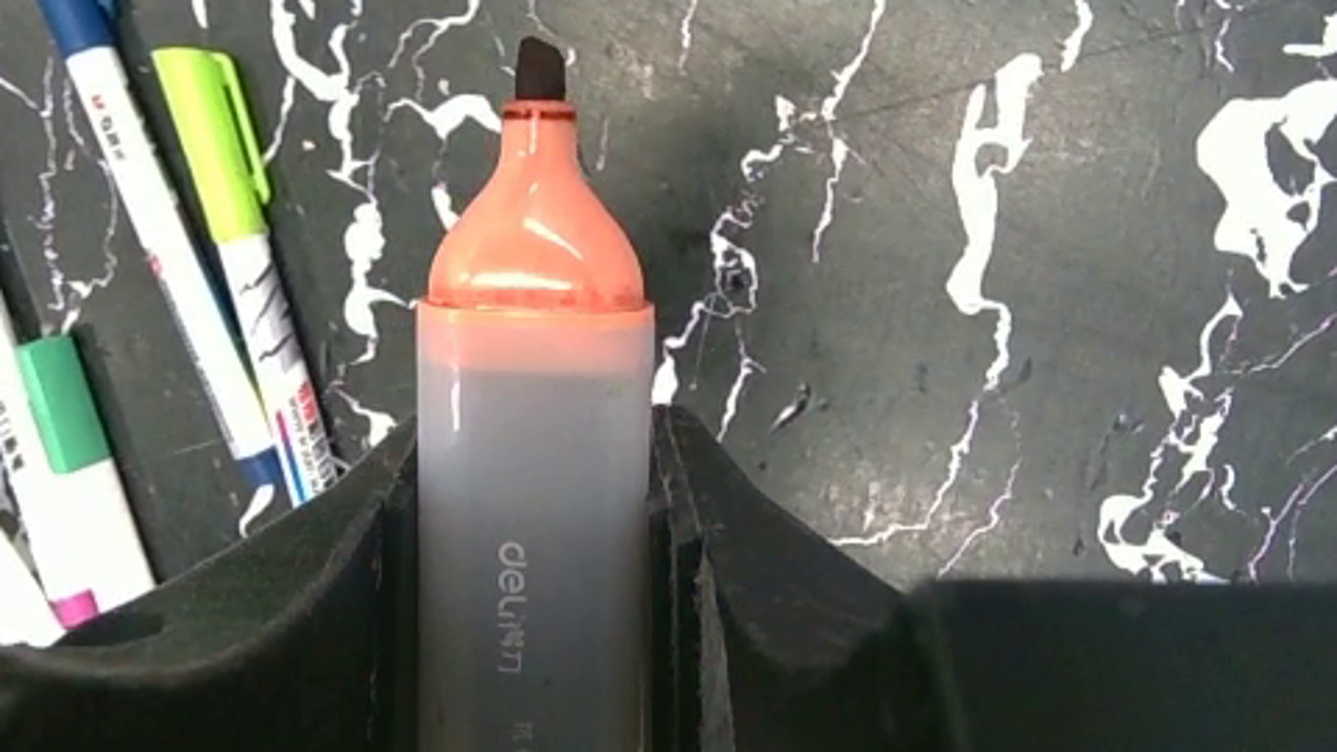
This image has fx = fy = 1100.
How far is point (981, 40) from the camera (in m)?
0.216
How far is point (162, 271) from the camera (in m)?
0.233
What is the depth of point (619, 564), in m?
0.120
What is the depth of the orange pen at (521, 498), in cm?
12.2
